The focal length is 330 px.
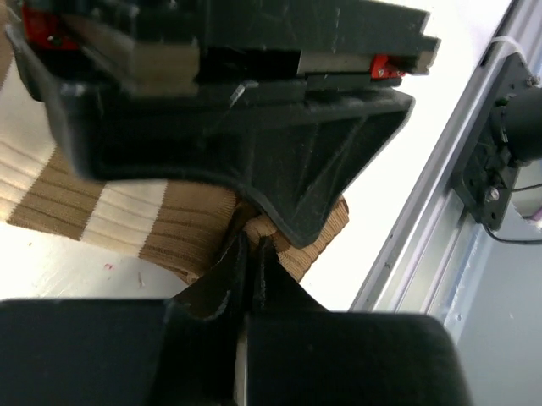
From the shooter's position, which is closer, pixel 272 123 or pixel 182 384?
pixel 182 384

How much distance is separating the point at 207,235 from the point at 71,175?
0.196 feet

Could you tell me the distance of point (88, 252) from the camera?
13.6 centimetres

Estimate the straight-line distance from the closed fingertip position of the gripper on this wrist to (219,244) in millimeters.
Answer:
17

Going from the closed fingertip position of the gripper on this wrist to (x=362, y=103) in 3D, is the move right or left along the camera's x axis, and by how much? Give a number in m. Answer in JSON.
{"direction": "right", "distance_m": 0.031}

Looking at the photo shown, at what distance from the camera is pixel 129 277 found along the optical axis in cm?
14.3

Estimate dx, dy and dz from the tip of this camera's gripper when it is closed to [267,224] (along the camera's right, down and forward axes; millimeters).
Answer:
(5, -9, -2)

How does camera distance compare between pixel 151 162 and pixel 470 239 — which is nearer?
pixel 151 162

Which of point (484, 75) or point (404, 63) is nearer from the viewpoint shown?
point (404, 63)

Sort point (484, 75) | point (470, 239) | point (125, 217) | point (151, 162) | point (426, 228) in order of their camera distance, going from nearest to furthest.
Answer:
point (151, 162) < point (125, 217) < point (426, 228) < point (470, 239) < point (484, 75)

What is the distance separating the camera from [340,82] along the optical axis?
3.39 inches

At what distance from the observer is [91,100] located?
49 millimetres

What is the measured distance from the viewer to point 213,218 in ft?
0.480

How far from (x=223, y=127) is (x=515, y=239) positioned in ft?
1.149

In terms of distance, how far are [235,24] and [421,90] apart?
26.3cm

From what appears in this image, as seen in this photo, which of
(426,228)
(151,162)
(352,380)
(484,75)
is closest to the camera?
(352,380)

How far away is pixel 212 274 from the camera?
0.321 feet

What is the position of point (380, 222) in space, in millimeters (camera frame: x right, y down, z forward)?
(76, 12, 228)

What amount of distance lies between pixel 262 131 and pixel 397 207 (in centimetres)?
18.1

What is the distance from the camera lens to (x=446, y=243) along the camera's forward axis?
260 mm

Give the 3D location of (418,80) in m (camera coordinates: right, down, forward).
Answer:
(0.122, -0.102, 0.270)

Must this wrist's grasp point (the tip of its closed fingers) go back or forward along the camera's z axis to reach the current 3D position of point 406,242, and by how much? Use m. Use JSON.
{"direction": "forward", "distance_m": 0.088}

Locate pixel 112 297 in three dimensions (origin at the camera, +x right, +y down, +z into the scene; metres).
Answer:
(-0.068, 0.040, 0.143)

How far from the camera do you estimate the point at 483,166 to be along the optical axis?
284 millimetres

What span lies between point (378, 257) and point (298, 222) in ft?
0.384

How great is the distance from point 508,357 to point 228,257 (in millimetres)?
305

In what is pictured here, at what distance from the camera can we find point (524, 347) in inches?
11.94
